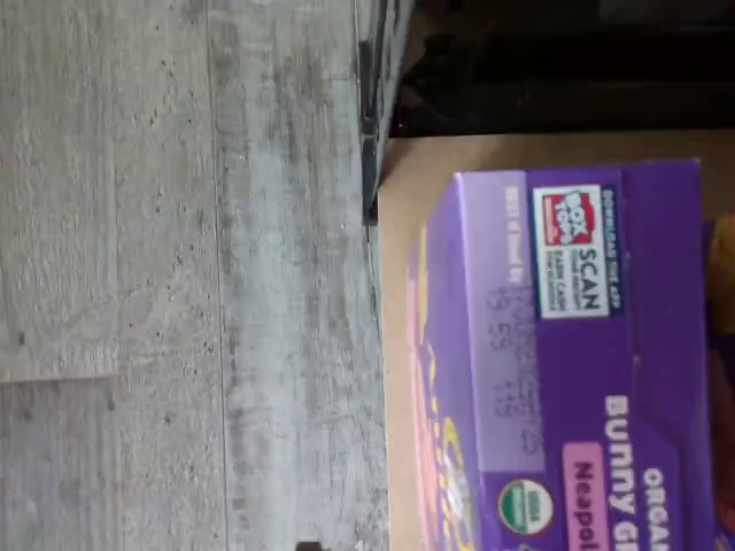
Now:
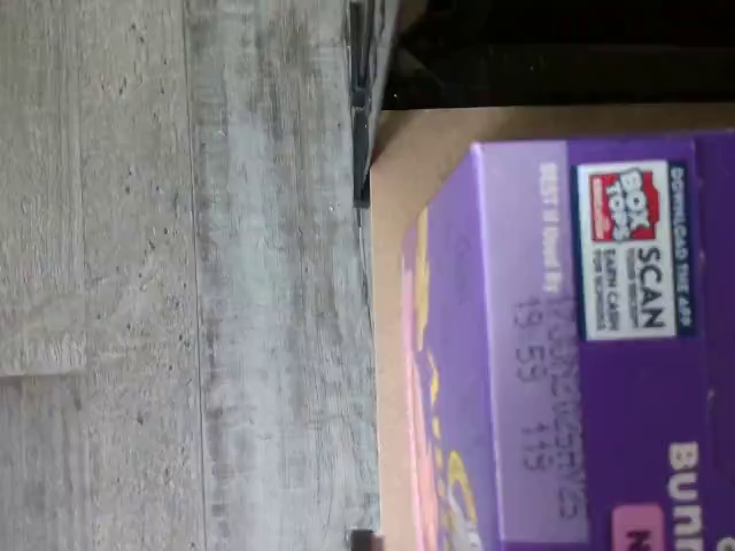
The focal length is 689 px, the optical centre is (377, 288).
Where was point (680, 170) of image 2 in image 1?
[610, 192]
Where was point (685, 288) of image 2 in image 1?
[615, 279]
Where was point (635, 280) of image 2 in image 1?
[577, 274]
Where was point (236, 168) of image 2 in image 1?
[255, 189]
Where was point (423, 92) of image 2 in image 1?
[425, 122]
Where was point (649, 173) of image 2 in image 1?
[586, 195]
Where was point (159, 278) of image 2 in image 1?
[185, 290]
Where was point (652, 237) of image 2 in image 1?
[590, 241]
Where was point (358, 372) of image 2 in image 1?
[368, 376]
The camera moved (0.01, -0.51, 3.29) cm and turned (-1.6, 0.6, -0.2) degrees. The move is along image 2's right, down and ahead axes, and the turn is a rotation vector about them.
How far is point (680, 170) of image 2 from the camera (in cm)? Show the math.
In image 1: (610, 192)
Lens distortion: small
Without the rotation = (610, 192) rotated by (1.6, -0.6, 0.2) degrees = (603, 173)
Shift in x = 603 - 680 = -77 px
Pixels from centre = 603 - 377 = 226 px
Depth = (focal length * move right - pixels from centre * move ahead) / shift = (689 * 0.01 - 226 * 3.29) / (-77) = (6.89 - 743.54) / (-77) = -736.65 / (-77) = 9.6 cm
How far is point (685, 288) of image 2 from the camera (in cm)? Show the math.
In image 1: (615, 279)
Lens distortion: small
Without the rotation = (615, 279) rotated by (1.6, -0.6, 0.2) degrees = (607, 261)
Shift in x = 607 - 685 = -78 px
Pixels from centre = 607 - 377 = 230 px
Depth = (focal length * move right - pixels from centre * move ahead) / shift = (689 * 0.01 - 230 * 3.29) / (-78) = (6.89 - 756.7) / (-78) = -749.81 / (-78) = 9.6 cm
